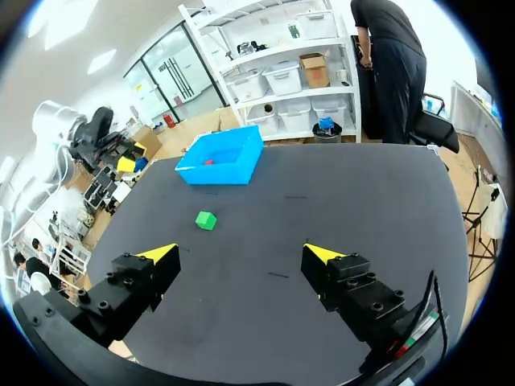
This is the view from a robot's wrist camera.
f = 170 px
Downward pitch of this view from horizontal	45°
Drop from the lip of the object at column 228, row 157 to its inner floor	7 cm
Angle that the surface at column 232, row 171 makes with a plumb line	2°
